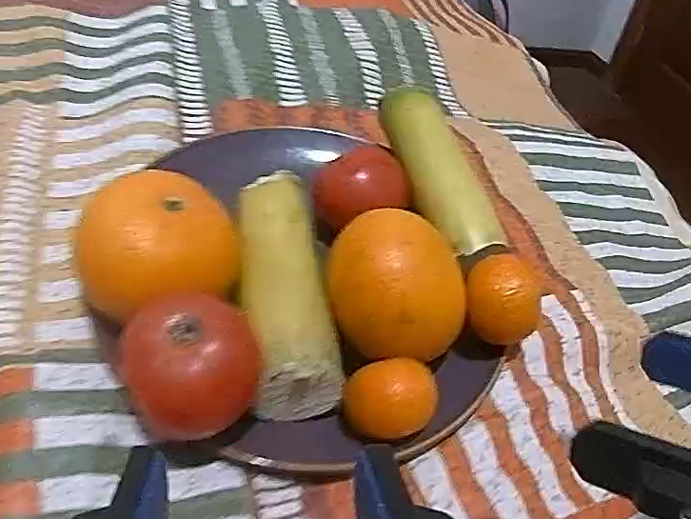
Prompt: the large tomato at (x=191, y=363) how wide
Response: 0.043 meters.

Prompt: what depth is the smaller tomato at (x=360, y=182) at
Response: 0.259 meters.

